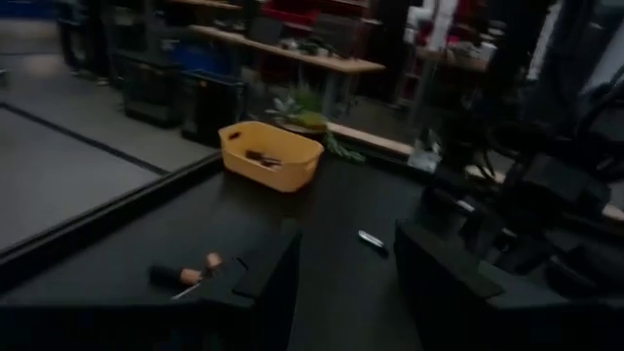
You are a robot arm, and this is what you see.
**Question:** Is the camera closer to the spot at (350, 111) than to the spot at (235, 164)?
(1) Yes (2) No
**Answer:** 2

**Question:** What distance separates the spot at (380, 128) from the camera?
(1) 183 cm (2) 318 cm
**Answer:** 2

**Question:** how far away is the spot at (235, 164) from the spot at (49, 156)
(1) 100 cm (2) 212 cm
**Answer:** 2

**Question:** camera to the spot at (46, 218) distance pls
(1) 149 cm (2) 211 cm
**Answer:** 1

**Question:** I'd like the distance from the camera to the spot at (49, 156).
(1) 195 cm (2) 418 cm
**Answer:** 1

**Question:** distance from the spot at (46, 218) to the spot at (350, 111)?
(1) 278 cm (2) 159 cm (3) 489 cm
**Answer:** 1

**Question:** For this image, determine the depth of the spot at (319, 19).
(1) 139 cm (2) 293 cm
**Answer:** 2

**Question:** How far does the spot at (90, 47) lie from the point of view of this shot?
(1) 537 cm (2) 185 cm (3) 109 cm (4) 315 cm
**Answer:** 4

